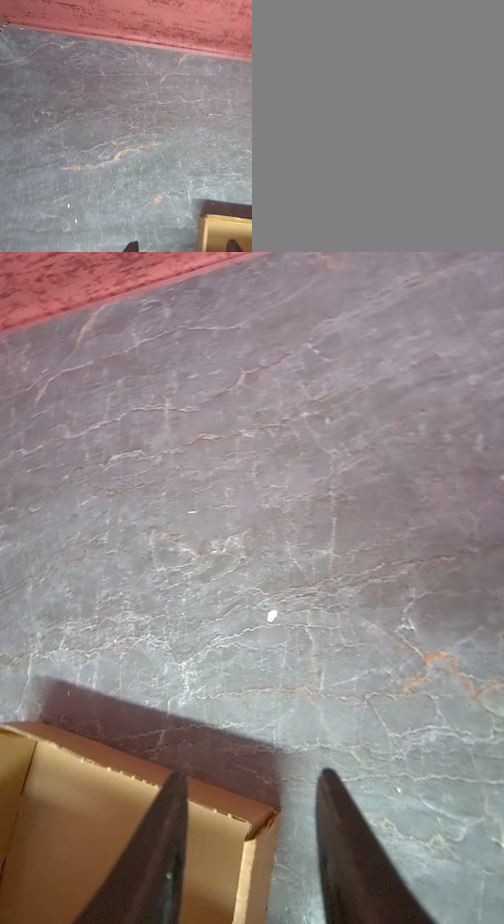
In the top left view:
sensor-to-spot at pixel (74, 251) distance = 0.345 m
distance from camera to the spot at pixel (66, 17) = 0.543 m
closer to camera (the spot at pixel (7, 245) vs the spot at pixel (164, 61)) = the spot at pixel (7, 245)
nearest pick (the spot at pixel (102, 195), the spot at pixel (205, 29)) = the spot at pixel (102, 195)
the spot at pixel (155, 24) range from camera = 0.487 m
